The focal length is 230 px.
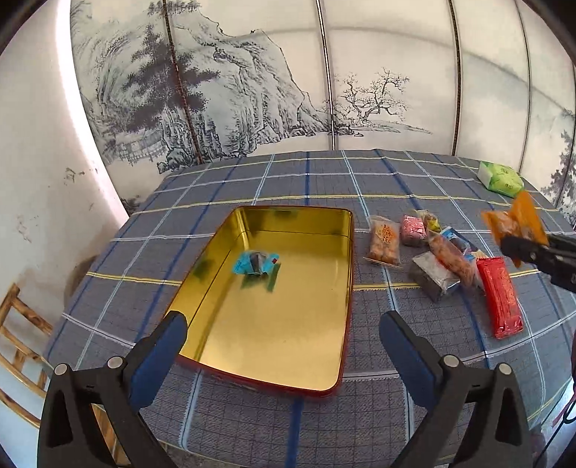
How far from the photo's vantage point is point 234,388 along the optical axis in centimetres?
17.9

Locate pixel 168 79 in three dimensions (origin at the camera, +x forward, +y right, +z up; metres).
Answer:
(0.582, -0.409, 0.548)

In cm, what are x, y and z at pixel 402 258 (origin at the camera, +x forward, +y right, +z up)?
(28.7, 15.9, -3.3)

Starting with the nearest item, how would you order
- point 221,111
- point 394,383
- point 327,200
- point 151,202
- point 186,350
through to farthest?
point 394,383 < point 186,350 < point 327,200 < point 151,202 < point 221,111

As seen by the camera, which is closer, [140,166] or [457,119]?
[457,119]

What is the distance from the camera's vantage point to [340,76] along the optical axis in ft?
2.02

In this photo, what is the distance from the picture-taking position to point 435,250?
24.8cm

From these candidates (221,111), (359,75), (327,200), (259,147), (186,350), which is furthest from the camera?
(259,147)

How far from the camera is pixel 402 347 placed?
76 millimetres

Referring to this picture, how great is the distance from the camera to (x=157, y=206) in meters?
0.51

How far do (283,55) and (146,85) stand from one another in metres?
0.49

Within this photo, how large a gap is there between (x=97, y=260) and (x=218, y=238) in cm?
33.1

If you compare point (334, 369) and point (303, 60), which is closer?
point (334, 369)

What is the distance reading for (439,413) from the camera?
0.04 meters

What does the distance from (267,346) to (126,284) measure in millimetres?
267

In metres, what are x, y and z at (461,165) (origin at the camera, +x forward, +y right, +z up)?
(0.540, 0.540, 0.223)

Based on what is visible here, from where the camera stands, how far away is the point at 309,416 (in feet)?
0.50

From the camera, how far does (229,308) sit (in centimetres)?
25.7

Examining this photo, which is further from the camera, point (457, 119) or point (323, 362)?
point (457, 119)

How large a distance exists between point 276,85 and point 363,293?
0.69 m

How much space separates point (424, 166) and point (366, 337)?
20.89 inches

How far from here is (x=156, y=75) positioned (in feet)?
1.85

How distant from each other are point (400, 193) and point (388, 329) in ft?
1.31
